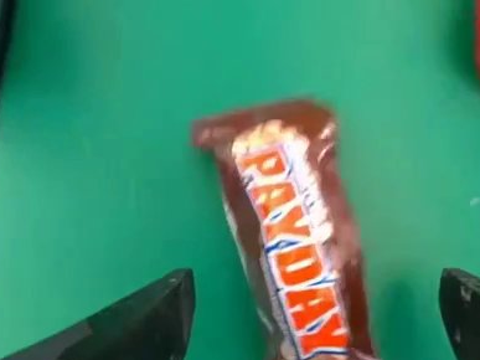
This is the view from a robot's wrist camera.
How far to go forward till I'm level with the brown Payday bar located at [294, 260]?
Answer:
7 mm
